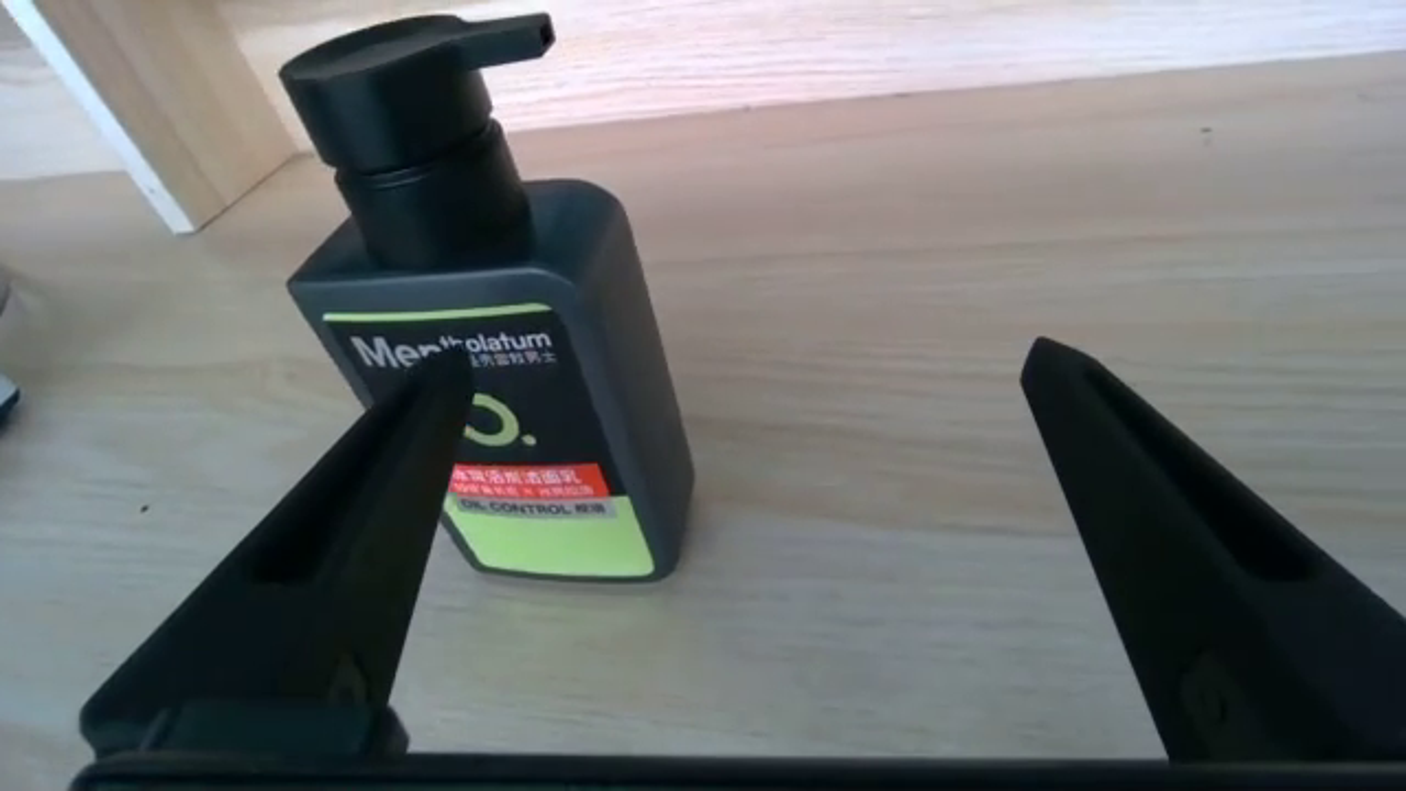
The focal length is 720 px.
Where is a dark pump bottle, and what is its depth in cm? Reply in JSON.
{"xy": [510, 376], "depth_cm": 14.6}
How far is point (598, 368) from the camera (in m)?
0.144
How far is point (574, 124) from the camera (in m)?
0.437
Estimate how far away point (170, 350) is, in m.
0.333
